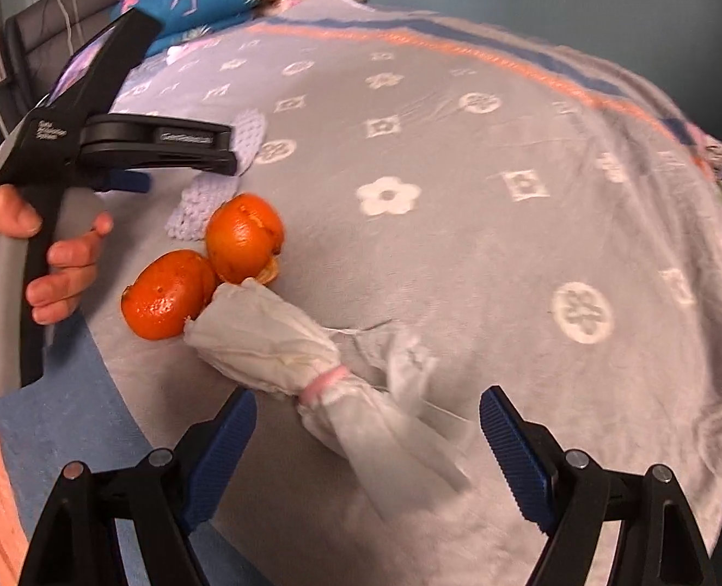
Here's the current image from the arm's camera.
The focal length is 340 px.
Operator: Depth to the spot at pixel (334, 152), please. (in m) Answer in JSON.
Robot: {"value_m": 0.283}
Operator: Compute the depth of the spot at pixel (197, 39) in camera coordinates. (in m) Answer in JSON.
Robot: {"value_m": 0.961}
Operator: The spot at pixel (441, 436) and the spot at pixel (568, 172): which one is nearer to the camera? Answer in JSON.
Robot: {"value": "spot at pixel (441, 436)"}
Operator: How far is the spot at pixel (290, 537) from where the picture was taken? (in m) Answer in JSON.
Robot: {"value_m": 0.114}
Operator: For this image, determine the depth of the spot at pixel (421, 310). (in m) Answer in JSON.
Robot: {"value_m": 0.185}
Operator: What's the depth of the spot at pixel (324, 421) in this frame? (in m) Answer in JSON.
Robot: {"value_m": 0.135}
